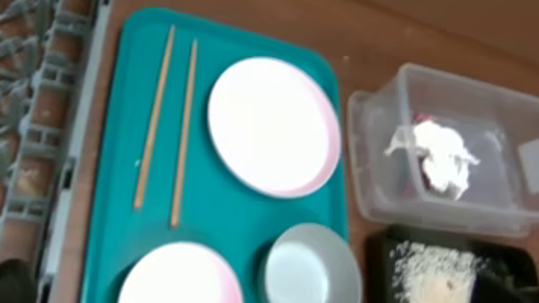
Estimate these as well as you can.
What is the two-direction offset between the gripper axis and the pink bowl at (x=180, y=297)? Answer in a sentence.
Move the gripper 7.1 centimeters to the left and 30.0 centimeters down.
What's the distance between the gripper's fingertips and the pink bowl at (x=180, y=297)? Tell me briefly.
41.5 centimeters from the fingertips.
